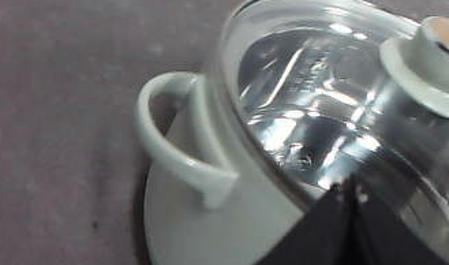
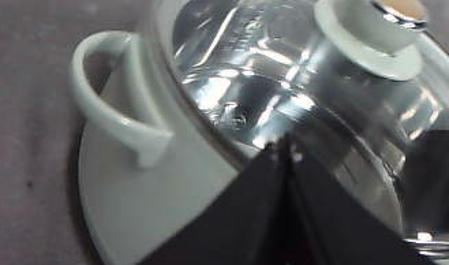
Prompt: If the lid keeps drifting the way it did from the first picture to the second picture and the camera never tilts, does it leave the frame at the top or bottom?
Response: top

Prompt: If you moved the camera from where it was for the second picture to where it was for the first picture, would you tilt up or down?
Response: up

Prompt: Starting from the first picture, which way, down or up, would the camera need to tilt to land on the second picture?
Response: down

